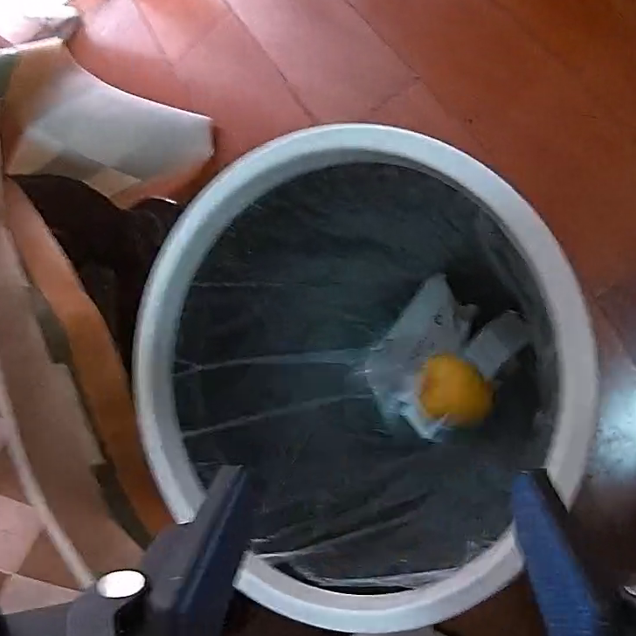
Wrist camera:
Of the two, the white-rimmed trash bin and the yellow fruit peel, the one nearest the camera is the white-rimmed trash bin.
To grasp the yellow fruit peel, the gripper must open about 66 millimeters.
